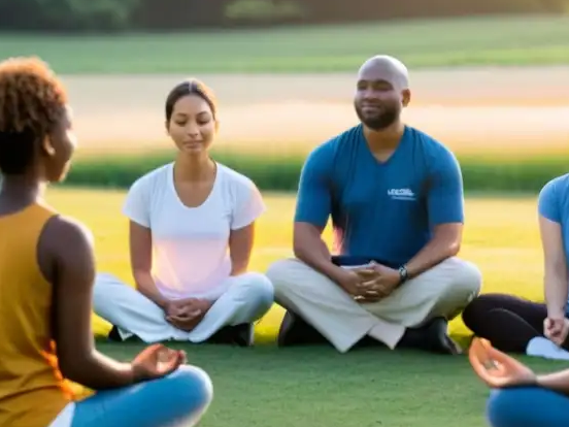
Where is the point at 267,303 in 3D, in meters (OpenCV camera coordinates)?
(-0.08, 0.42, 6.61)

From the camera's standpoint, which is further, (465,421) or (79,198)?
(79,198)

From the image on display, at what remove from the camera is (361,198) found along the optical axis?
6.65 metres

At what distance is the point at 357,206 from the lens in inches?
263

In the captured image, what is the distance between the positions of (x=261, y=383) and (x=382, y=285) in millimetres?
903

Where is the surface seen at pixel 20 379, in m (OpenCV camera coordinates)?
(-0.67, 0.42, 3.61)

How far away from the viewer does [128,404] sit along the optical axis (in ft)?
12.4

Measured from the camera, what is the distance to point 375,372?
237 inches

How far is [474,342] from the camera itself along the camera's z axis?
356cm

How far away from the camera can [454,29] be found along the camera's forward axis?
72.2 ft

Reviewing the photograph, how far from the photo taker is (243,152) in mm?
15037

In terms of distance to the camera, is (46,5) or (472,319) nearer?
(472,319)

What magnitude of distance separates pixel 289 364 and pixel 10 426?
8.71 ft

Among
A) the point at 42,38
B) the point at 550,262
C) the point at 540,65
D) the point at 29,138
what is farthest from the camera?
the point at 42,38

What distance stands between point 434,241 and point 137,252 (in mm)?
1433

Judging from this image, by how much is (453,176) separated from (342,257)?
67 cm

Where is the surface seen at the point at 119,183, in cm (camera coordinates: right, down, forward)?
(-174, -32, 1502)

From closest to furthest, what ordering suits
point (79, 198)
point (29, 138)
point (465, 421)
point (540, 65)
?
point (29, 138)
point (465, 421)
point (79, 198)
point (540, 65)

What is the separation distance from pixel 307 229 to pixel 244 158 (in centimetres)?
832

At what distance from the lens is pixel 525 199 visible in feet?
43.5

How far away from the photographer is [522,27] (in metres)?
21.8

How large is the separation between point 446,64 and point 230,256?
42.0 ft

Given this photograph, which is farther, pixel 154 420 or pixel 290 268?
pixel 290 268
